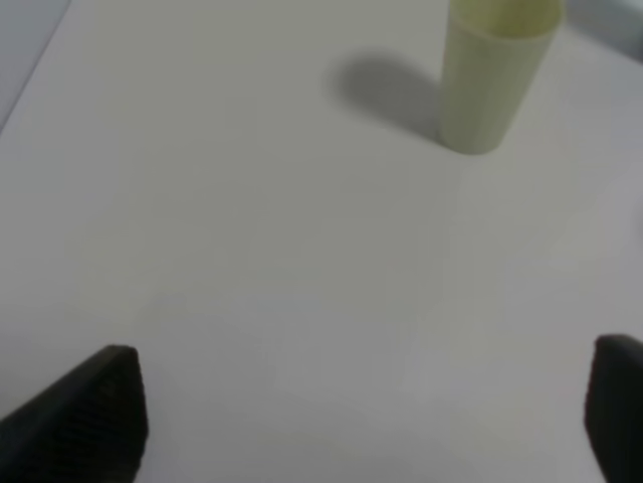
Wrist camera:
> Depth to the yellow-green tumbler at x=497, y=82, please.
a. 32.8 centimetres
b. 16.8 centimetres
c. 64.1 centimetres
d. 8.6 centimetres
a
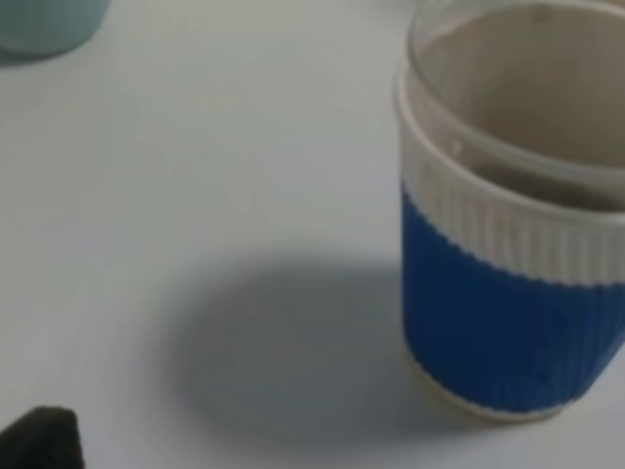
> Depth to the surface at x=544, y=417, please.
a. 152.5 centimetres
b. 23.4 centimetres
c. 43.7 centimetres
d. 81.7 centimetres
b
